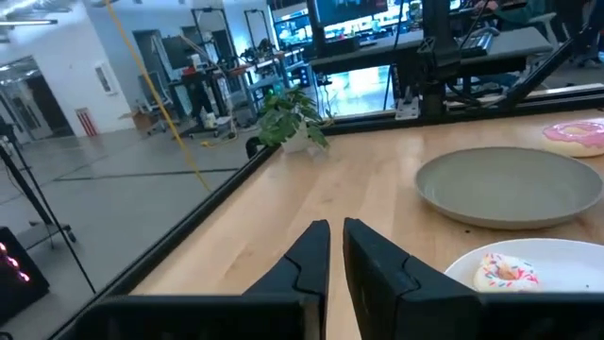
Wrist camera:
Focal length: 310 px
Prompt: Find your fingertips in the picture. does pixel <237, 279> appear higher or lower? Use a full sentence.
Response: In the picture, pixel <237, 279> appears lower than the fingertips.

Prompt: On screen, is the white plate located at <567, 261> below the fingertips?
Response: Yes.

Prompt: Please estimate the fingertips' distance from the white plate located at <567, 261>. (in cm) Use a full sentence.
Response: From the end effector fingertips to the white plate located at <567, 261> it is 29.1 centimetres.

